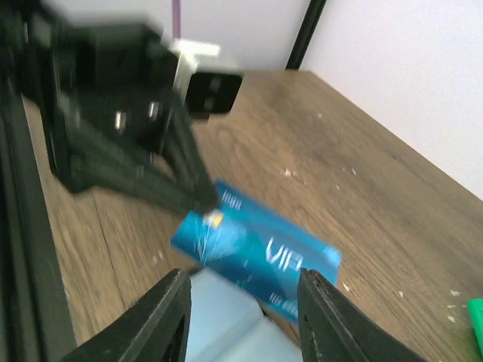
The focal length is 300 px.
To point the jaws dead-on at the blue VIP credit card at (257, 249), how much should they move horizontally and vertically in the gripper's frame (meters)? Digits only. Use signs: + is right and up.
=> 0.007, -0.024
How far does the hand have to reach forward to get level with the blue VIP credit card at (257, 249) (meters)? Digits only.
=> 0.050
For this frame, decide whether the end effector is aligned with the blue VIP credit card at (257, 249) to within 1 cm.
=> No
